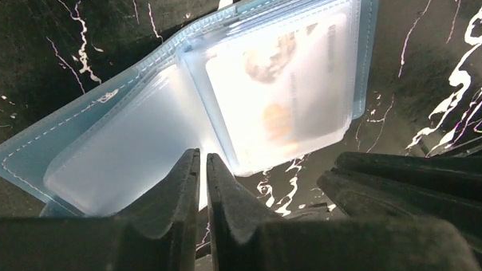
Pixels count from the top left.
How far is the blue card holder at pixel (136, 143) from the end effector fingertips? Roughly is fine. ~0.03 meters
